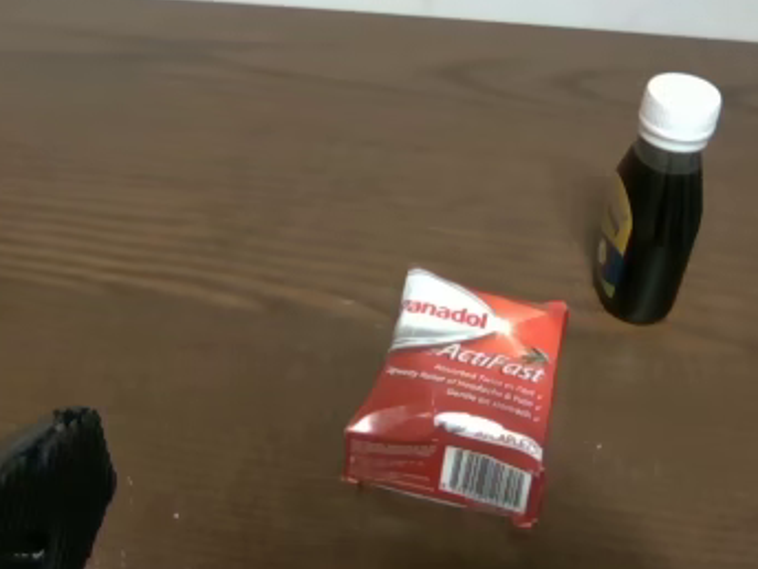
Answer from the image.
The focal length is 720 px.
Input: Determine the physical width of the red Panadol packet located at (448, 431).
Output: approx. 0.060 meters
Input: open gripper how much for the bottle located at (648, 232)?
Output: approx. 0.037 meters
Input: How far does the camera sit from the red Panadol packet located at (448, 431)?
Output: approx. 0.241 meters
